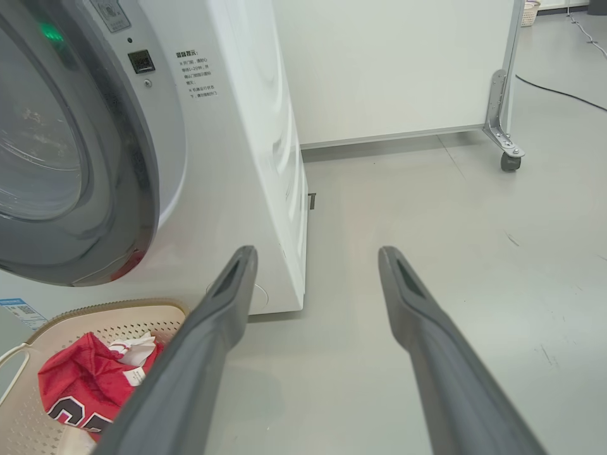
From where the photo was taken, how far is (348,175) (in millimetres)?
979

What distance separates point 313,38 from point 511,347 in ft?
2.683

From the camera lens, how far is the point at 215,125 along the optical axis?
347mm

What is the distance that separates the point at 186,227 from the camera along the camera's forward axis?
1.424 feet

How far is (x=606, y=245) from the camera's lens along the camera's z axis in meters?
0.608

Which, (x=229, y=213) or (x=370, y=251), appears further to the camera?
(x=370, y=251)

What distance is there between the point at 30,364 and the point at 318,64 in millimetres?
889

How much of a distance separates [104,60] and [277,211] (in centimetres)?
25.3

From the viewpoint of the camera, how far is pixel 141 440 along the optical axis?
0.165ft

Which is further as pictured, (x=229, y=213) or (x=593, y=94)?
(x=593, y=94)

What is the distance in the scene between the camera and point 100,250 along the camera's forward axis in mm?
399

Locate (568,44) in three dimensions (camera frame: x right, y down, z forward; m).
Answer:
(1.466, -1.013, 1.699)

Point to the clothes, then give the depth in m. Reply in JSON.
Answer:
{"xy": [78, 386], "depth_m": 0.376}

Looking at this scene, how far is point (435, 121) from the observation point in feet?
3.064

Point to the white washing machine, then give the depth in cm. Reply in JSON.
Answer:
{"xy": [242, 158], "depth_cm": 37.1}

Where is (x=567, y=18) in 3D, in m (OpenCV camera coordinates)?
(1.900, -1.511, 2.211)

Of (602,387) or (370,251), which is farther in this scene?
(370,251)

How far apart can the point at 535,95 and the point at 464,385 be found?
1.574 meters

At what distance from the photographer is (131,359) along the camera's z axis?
17.24 inches

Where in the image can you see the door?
[116,158]

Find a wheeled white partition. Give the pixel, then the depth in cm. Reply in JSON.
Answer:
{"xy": [501, 127], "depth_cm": 92.1}
